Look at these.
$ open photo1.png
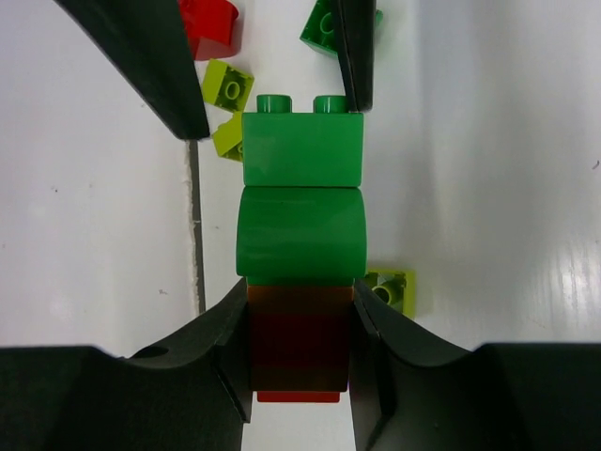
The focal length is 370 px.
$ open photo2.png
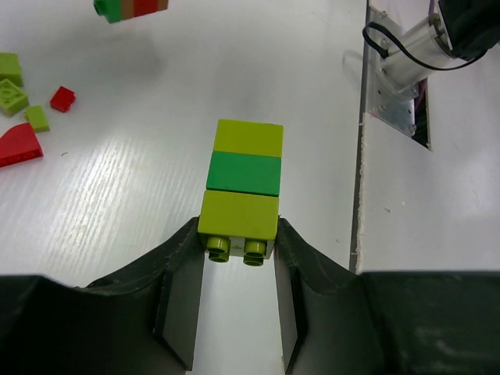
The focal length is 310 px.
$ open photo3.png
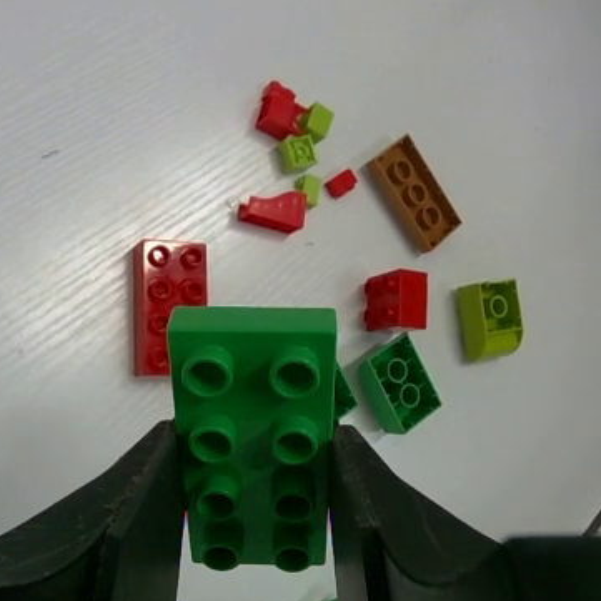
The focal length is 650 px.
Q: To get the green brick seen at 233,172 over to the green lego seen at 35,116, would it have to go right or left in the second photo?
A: left
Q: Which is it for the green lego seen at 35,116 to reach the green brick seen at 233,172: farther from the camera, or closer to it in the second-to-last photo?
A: closer
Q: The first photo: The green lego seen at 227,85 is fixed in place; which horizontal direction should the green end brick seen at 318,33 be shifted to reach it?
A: left
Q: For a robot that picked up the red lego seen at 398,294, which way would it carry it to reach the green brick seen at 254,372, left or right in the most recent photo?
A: left
